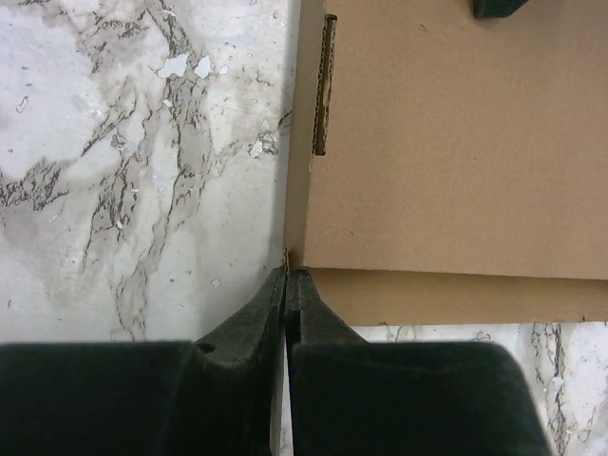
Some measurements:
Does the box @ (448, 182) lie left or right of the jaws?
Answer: Right!
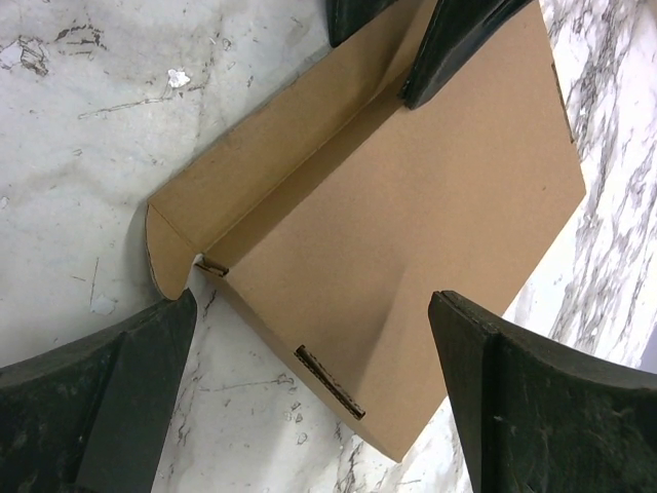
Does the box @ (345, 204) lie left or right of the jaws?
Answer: Right!
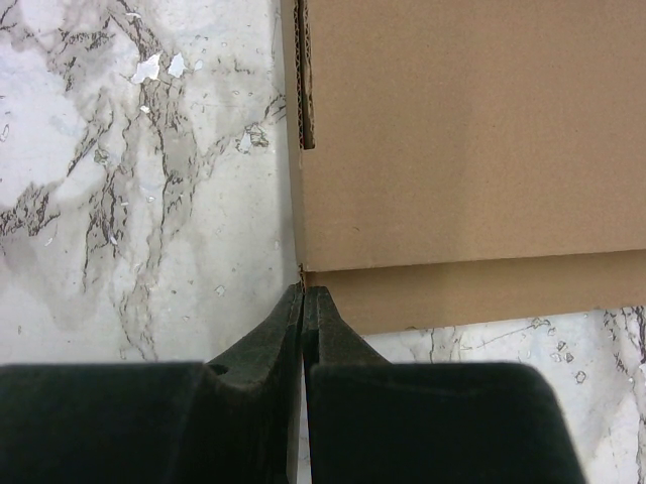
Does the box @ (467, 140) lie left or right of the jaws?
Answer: Right!
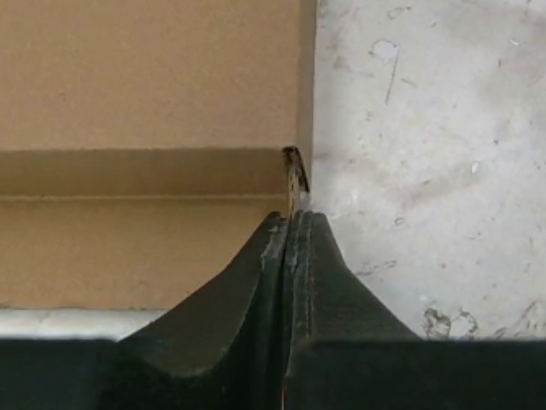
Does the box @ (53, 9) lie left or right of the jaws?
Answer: Left!
